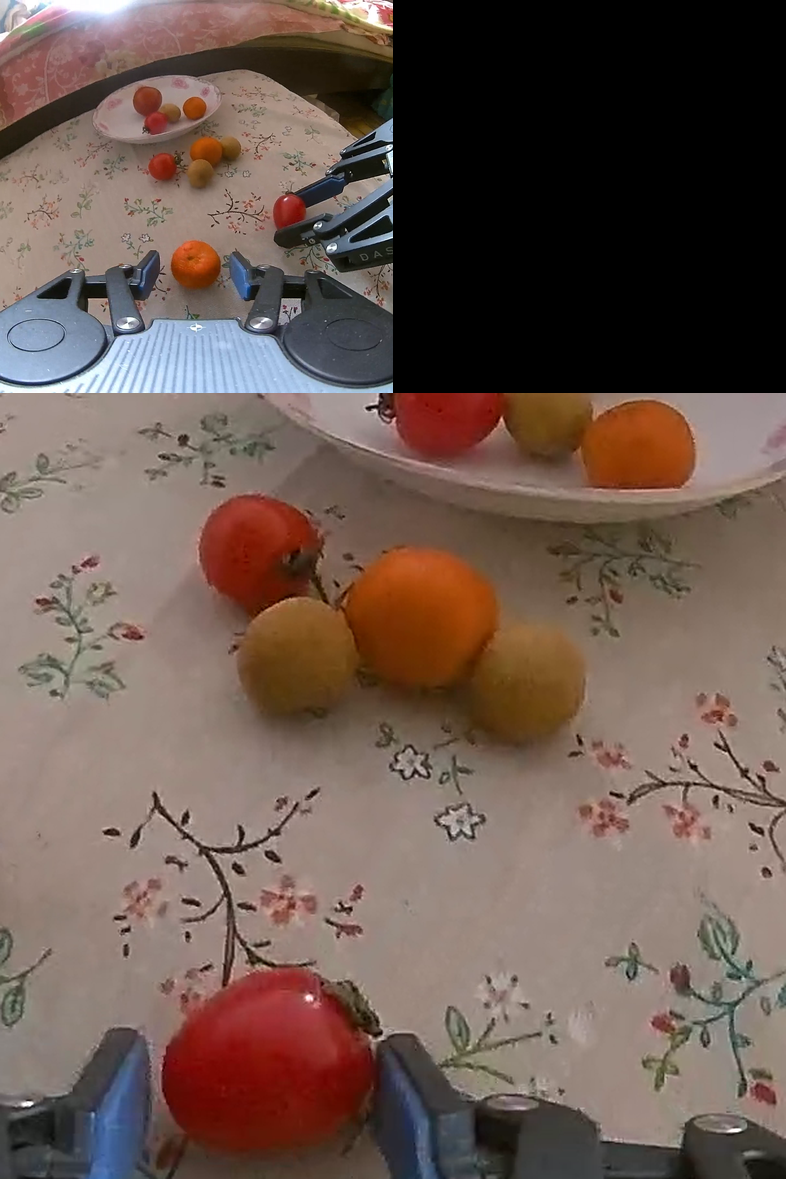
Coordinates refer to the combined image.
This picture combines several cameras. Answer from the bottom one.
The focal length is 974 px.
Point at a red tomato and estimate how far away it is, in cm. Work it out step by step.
Location: (270, 1062)
Edge pixels: (180, 1131), (352, 1012)
Size in the image = √((352 − 180)² + (1131 − 1012)²) = 209 px
Real size ≈ 3.2 cm
Depth = focal length × real size ÷ size in the image = 974 × 3.2 ÷ 209 = 14.9 cm
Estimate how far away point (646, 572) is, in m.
0.237
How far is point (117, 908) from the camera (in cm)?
19.7
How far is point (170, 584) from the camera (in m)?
0.251
